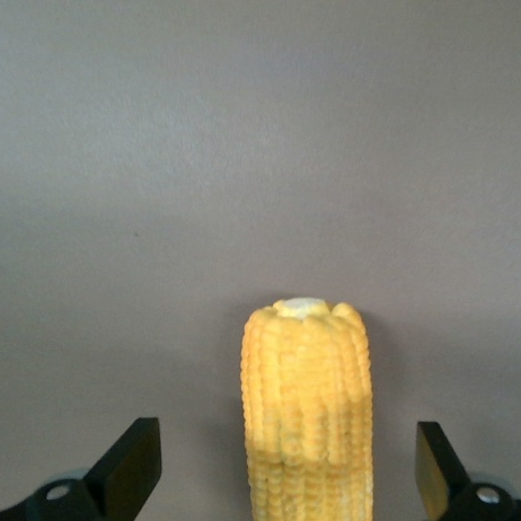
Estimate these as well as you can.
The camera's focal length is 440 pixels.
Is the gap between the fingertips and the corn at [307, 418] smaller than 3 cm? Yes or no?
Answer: Yes
